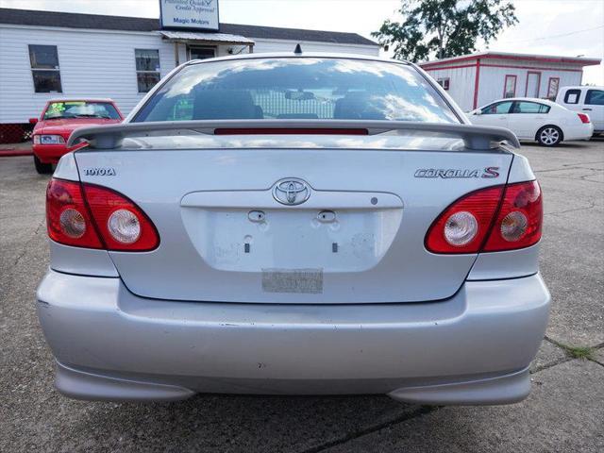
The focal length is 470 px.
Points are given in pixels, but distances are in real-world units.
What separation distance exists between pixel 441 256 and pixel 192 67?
1.98 meters

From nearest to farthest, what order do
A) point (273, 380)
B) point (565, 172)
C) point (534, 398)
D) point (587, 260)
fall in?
point (273, 380), point (534, 398), point (587, 260), point (565, 172)

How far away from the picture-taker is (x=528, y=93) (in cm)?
2223

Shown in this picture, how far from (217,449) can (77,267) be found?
35.3 inches

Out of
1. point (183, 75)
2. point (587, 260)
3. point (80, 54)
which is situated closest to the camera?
point (183, 75)

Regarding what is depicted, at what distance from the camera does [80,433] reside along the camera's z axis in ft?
6.37

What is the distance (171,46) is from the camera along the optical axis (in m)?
17.8

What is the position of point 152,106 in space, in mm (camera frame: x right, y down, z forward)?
(-758, -610, 2379)

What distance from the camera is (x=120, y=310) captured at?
1479 millimetres

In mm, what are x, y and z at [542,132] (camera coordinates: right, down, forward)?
(7488, -2927, 14641)

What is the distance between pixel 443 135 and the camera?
1.68 m

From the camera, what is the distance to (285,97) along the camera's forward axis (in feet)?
8.00

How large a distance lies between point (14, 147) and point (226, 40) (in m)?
8.22

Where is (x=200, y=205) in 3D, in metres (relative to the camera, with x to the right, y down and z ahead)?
(-0.32, -0.07, 1.46)

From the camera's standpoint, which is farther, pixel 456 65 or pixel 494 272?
pixel 456 65

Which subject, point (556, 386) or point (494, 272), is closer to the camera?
point (494, 272)

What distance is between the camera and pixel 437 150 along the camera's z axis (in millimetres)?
1533

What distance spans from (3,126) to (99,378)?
17.9 metres

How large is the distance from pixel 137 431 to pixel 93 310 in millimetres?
760

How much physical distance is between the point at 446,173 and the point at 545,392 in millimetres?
1405

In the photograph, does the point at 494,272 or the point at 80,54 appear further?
the point at 80,54

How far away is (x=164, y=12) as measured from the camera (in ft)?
58.3

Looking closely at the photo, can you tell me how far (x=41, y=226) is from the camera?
5.28 metres
